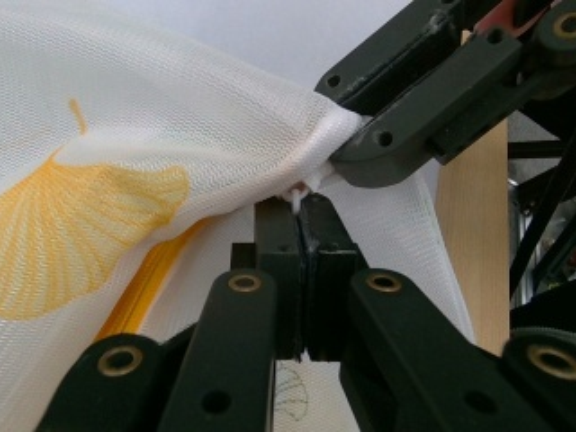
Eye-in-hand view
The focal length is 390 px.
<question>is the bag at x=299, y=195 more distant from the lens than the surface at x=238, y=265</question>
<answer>yep</answer>
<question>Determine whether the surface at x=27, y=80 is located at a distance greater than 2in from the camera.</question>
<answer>yep</answer>
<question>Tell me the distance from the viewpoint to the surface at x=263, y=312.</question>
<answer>approx. 6.5cm</answer>
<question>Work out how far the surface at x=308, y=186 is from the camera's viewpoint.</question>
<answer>approx. 12.0cm</answer>
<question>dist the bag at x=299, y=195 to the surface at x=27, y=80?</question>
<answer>approx. 10.1cm</answer>
